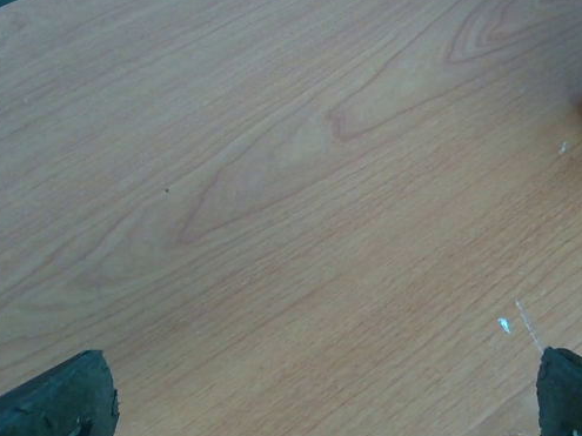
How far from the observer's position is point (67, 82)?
284 mm

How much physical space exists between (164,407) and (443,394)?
0.429 ft

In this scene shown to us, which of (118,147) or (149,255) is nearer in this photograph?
(149,255)

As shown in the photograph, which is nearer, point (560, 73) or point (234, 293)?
point (234, 293)

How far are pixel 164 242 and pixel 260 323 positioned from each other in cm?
6.7

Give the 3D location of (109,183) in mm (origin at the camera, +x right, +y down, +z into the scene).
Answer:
(-99, -19, 258)

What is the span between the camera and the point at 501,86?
279 millimetres

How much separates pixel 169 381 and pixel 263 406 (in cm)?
4.6

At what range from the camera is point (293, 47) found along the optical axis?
0.292m

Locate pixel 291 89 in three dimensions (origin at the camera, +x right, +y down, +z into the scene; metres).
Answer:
(0.000, -0.078, 0.280)

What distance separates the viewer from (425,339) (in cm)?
22.4

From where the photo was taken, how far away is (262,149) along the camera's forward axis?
0.265 meters

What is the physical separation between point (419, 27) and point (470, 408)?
0.232 metres

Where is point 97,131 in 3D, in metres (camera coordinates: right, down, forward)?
(-0.112, -0.050, 0.271)

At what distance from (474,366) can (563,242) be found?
86 millimetres

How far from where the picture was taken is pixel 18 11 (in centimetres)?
30.6

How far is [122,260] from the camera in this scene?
24.2 cm

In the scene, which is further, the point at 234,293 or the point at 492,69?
the point at 492,69

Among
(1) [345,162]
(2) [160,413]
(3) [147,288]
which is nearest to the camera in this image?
(2) [160,413]

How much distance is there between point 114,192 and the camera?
0.256 meters

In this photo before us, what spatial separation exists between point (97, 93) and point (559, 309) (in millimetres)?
287

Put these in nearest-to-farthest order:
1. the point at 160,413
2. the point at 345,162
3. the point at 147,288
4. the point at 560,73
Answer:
1. the point at 160,413
2. the point at 147,288
3. the point at 345,162
4. the point at 560,73

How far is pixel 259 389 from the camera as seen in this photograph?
21.8cm
